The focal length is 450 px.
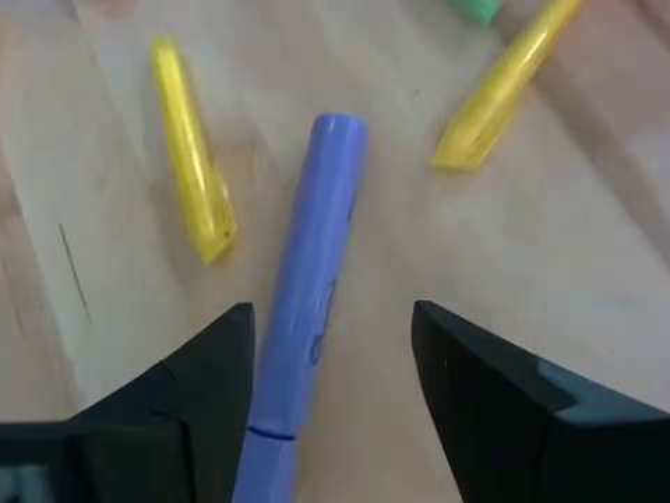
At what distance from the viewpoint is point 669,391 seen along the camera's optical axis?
139mm

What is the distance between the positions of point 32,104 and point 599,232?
206 millimetres

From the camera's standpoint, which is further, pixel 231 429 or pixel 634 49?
pixel 634 49

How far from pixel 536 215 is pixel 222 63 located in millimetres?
122

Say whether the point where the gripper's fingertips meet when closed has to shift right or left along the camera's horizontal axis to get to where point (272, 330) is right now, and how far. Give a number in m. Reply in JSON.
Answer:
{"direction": "left", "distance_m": 0.020}

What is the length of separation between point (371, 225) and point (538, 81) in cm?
7.6

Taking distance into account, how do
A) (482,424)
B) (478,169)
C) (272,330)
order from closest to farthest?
(482,424) → (272,330) → (478,169)

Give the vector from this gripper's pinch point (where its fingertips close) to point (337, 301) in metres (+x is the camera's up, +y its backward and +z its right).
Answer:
(0.002, -0.038, -0.001)

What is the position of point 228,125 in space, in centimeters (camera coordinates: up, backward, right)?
(4.5, -15.9, -3.8)

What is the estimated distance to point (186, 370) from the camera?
6.9 centimetres

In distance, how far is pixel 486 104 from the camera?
0.15 m

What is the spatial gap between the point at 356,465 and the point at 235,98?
0.13 metres

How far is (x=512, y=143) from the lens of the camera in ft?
0.51

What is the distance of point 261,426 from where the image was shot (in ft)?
0.41

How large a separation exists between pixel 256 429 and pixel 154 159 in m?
0.10

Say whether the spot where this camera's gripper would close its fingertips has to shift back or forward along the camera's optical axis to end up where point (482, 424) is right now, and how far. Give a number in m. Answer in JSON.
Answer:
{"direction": "back", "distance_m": 0.032}

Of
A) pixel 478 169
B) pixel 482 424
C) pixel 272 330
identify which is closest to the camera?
pixel 482 424

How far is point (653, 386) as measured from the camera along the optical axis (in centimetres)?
13.9

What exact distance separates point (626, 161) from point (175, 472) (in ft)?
0.53

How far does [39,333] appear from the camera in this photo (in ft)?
0.49

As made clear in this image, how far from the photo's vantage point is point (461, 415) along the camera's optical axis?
0.09 m

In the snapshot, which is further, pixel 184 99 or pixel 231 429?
pixel 184 99

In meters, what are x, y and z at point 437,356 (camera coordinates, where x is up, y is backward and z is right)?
(-0.021, -0.093, 0.020)

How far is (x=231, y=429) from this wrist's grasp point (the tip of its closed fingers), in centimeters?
3.9

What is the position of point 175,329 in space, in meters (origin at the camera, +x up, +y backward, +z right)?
(-0.026, -0.147, -0.053)

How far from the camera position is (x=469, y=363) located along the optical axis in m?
0.08
